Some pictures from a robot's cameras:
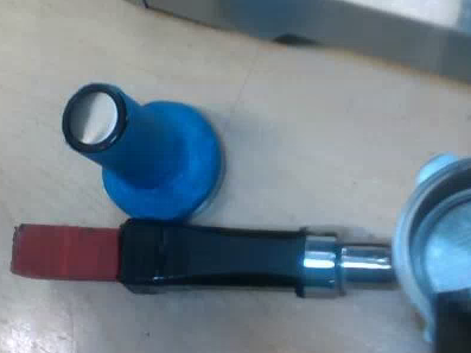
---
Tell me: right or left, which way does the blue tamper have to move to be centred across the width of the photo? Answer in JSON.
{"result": "right"}
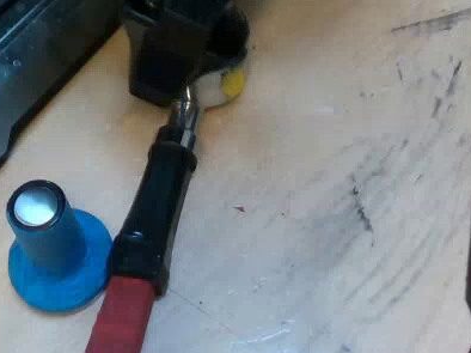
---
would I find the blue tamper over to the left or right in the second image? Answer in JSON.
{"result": "left"}
